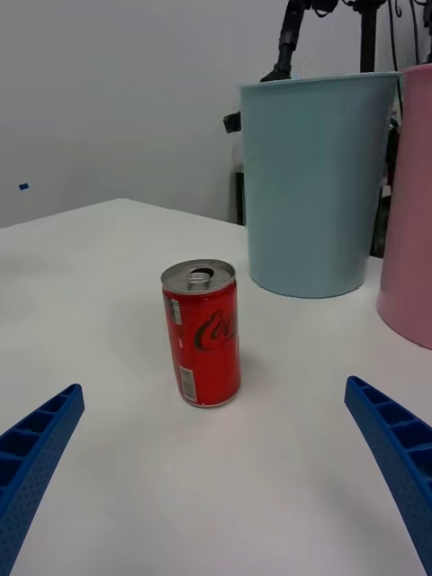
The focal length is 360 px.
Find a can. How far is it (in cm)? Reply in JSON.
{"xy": [202, 332], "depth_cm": 23.7}
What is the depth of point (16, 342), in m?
0.370
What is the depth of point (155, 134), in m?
1.537
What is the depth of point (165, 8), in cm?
140.7
